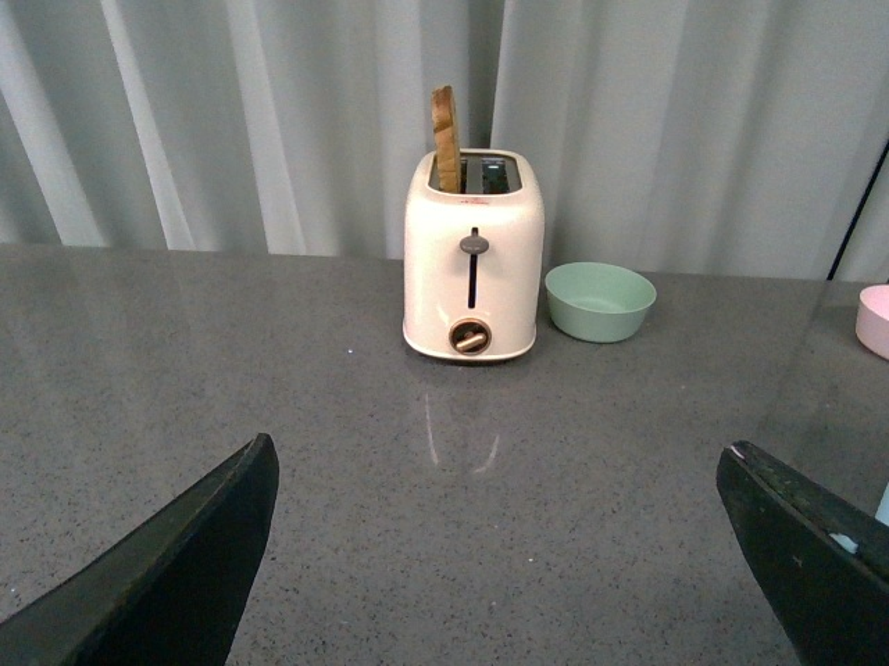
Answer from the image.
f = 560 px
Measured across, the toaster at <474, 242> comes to 123 mm.
